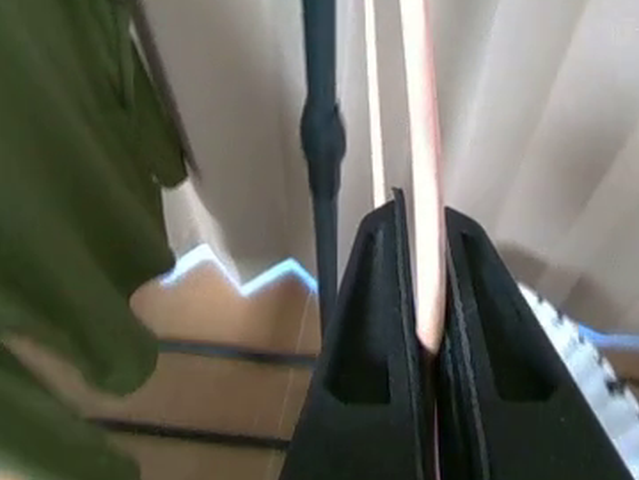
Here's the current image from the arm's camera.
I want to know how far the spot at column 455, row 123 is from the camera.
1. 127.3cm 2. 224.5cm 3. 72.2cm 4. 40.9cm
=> 3.
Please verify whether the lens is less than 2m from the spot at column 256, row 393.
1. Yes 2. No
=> 1.
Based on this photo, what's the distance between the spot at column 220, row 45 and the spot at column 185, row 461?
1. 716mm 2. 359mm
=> 1.
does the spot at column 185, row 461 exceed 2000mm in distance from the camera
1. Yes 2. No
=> 2.
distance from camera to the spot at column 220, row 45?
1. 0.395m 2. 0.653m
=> 2.
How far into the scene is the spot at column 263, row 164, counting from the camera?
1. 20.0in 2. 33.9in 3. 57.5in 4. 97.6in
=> 2.
